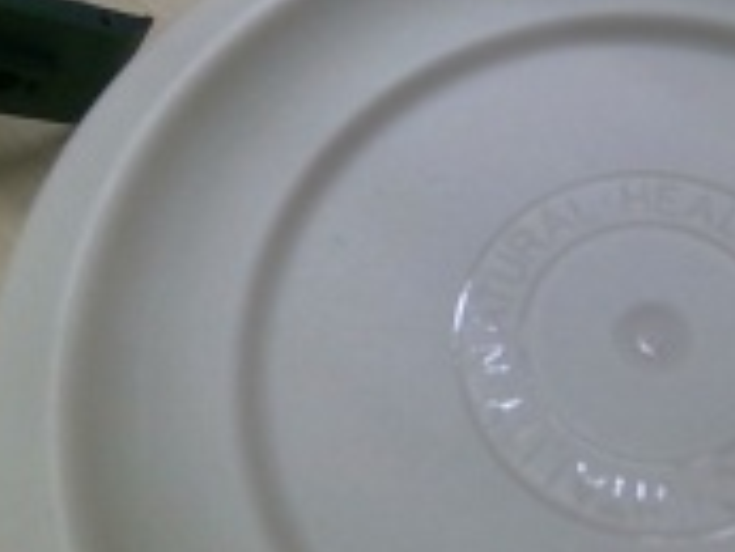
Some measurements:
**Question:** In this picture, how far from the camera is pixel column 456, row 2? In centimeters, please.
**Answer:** 9.3

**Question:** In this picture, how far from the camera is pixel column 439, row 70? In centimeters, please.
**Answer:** 9.2

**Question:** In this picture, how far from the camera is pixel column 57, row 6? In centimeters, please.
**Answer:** 16.7

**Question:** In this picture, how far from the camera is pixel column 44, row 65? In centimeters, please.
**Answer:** 16.9

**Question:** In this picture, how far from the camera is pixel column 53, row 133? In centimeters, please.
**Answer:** 19.4

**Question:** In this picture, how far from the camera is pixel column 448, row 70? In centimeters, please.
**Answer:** 9.3

